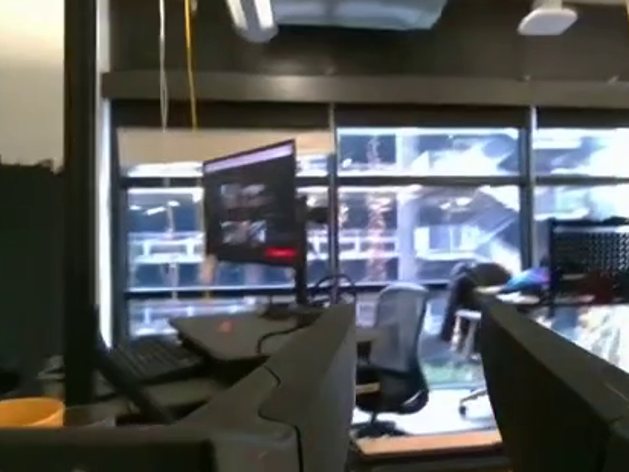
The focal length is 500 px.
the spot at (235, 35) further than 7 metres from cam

No.

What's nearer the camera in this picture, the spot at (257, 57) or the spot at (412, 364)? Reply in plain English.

Of the two, the spot at (257, 57) and the spot at (412, 364), the one nearest the camera is the spot at (412, 364).

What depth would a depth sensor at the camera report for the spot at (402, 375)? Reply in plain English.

From the viewpoint of this photo, the spot at (402, 375) is 2.98 metres away.

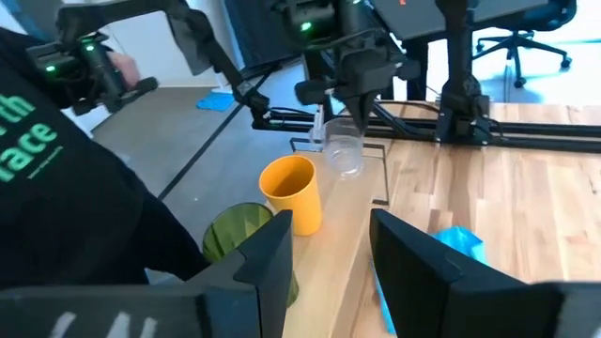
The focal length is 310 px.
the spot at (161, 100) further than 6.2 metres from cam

No.

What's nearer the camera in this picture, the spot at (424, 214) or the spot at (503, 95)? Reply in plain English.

Of the two, the spot at (424, 214) and the spot at (503, 95), the one nearest the camera is the spot at (424, 214).

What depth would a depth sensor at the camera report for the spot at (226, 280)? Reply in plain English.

From the viewpoint of this photo, the spot at (226, 280) is 0.06 metres away.

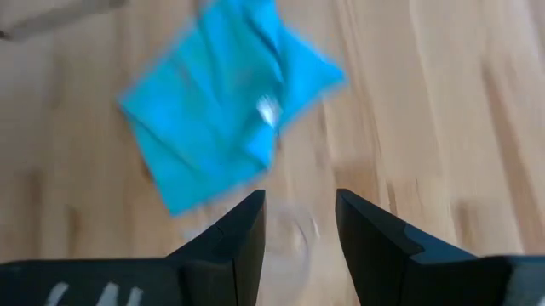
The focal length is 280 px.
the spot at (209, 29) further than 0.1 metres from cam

Yes.

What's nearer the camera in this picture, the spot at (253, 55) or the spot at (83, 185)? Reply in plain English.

Of the two, the spot at (253, 55) and the spot at (83, 185), the one nearest the camera is the spot at (253, 55).

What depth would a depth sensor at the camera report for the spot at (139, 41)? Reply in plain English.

From the viewpoint of this photo, the spot at (139, 41) is 0.33 metres away.

